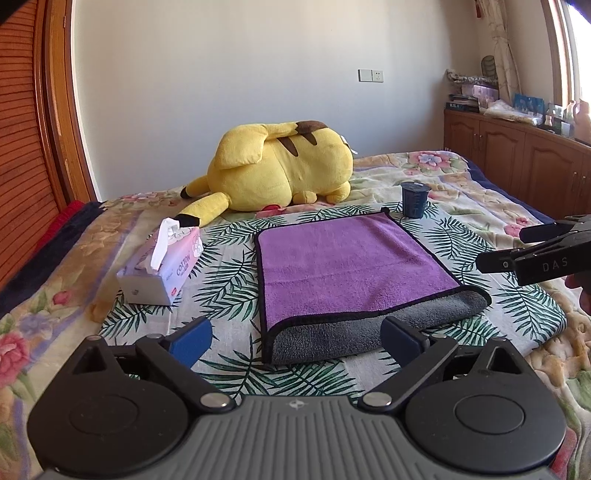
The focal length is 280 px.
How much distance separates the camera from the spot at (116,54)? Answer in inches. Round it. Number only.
42
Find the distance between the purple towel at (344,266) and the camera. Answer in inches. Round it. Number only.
16
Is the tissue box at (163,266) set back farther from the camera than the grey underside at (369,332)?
Yes.
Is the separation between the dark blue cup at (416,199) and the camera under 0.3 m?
No.
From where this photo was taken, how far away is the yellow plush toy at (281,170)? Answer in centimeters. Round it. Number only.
66
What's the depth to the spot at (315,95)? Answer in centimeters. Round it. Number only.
146
